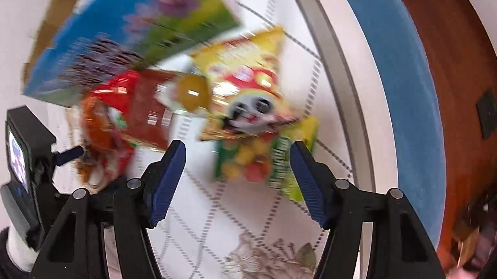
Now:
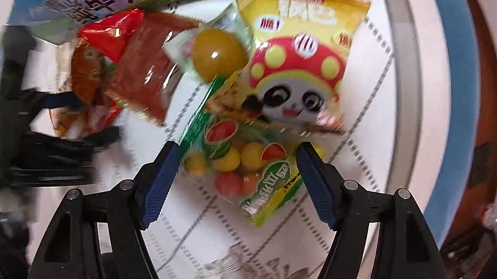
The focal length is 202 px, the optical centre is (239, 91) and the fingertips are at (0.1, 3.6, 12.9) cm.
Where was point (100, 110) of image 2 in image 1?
[116, 154]
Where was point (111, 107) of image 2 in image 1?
[126, 149]
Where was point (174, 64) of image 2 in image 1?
[168, 106]
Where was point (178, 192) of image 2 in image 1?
[189, 197]
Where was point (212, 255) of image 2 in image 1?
[228, 248]
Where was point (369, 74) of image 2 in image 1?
[303, 75]
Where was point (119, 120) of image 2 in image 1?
[135, 157]
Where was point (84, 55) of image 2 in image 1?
[94, 112]
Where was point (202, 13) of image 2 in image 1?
[180, 63]
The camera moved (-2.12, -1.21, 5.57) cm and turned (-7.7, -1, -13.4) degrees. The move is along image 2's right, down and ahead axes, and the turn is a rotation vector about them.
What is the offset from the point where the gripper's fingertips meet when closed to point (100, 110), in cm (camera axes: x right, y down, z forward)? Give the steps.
In image 1: (116, 154)
Lens distortion: too large to triangulate
Estimated depth: about 20.1 cm
Right of the camera: about -16.8 cm
Down from the camera: about 2.4 cm
From the fingertips = (right, down, depth) - fingertips = (-16.8, 2.4, 20.1) - (0.1, 3.6, 12.9) = (-16.9, -1.2, 7.2) cm
Between the fingers? no
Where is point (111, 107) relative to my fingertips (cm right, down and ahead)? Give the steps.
In image 1: (126, 149)
Lens distortion: too large to triangulate
Estimated depth: about 19.5 cm
Right of the camera: about -14.6 cm
Down from the camera: about 1.9 cm
From the fingertips = (right, down, depth) - fingertips = (-14.6, 1.9, 19.5) - (0.1, 3.6, 12.9) = (-14.7, -1.7, 6.6) cm
Between the fingers? no
